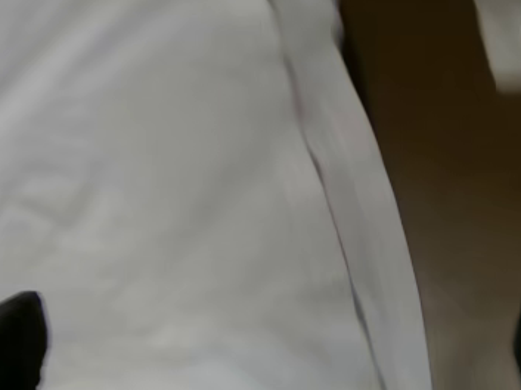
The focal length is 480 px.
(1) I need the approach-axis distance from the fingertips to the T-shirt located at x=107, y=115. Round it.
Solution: roughly 19 cm
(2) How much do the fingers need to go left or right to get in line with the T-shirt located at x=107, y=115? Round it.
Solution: 10 cm left
